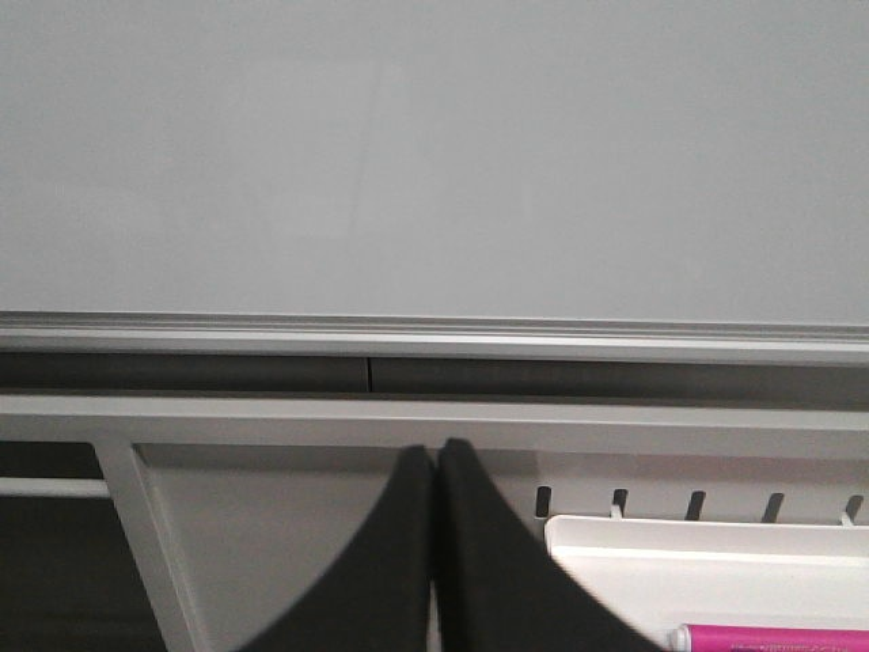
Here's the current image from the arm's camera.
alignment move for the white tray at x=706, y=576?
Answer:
right 151 mm; down 198 mm
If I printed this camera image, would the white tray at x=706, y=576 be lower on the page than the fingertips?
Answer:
yes
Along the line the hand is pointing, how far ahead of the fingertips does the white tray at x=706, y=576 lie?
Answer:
197 mm
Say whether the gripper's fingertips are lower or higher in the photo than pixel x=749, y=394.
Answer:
lower
